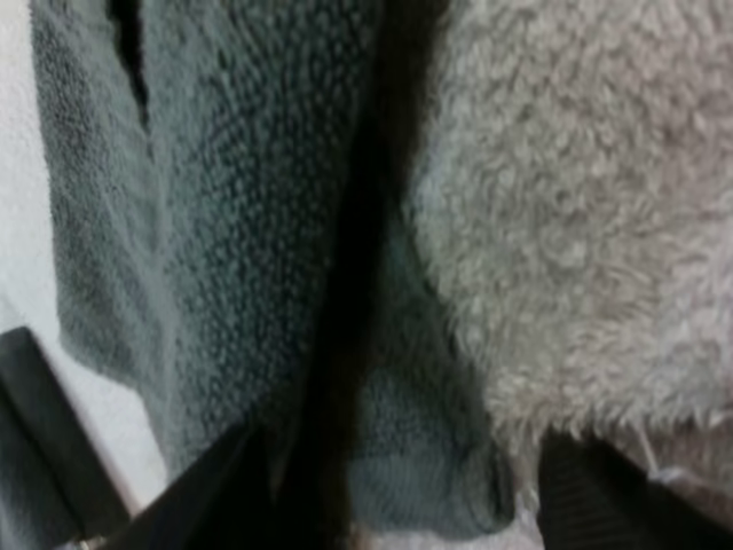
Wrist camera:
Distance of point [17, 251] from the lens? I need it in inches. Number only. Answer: 14.3
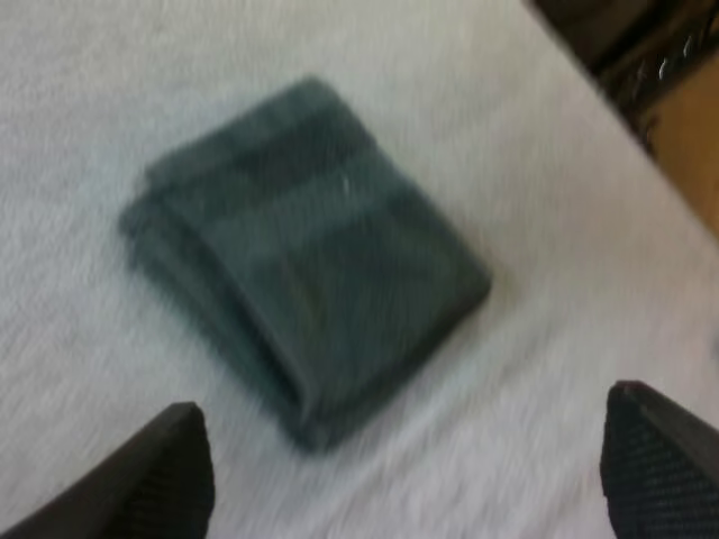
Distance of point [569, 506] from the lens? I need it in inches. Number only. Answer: 14.0
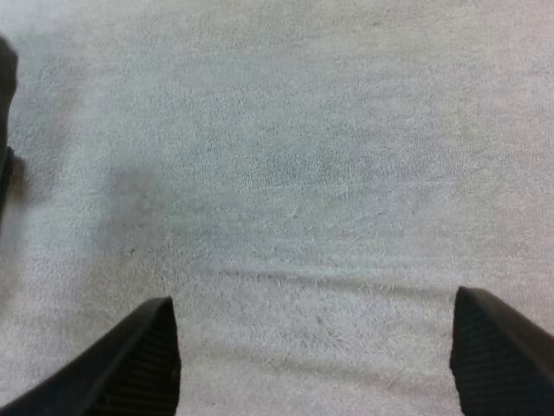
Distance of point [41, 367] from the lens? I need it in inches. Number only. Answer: 20.1
